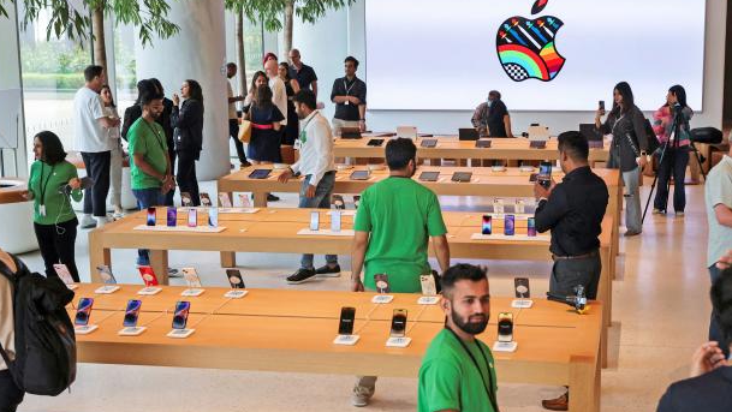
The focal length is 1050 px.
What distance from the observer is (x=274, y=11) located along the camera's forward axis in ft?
49.8

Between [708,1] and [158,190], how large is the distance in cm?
1109

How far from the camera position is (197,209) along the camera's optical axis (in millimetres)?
7692

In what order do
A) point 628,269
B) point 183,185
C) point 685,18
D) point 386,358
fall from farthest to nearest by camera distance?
point 685,18, point 183,185, point 628,269, point 386,358

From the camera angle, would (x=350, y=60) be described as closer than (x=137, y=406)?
No

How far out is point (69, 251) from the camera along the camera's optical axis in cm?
751

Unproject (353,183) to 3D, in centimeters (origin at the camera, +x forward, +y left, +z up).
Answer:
(921, 10, 20)

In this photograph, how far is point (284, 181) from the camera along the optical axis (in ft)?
29.7

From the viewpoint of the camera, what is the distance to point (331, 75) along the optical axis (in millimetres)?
19038

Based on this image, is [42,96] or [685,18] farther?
[685,18]

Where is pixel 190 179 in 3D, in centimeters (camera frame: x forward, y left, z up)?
(1068, 177, 27)

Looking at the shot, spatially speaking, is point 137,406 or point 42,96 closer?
point 137,406

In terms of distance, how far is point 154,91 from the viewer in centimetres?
855

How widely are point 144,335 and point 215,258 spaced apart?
4.91 m

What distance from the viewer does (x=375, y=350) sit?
442cm

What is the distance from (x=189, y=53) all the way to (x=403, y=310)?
899 centimetres

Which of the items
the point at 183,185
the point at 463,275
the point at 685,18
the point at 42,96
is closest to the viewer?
the point at 463,275

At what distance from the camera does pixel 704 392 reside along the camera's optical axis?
2.56m

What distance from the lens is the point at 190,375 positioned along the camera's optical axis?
251 inches

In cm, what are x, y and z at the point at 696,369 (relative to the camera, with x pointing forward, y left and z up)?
(274, -87, -43)

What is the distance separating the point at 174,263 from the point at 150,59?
4385 mm

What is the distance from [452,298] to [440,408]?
1.07 feet

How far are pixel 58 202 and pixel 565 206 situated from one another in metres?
3.60
